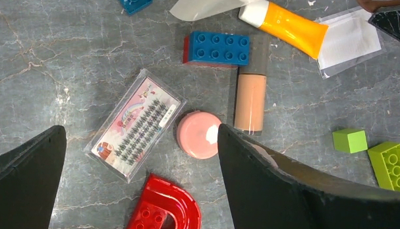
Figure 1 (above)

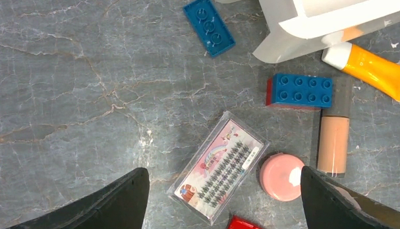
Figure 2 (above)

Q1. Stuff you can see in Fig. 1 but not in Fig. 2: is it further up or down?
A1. down

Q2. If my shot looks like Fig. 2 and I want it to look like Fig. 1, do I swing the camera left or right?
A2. right

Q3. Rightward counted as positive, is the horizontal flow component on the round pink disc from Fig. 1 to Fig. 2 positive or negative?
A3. positive

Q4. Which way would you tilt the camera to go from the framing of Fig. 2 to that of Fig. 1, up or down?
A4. down

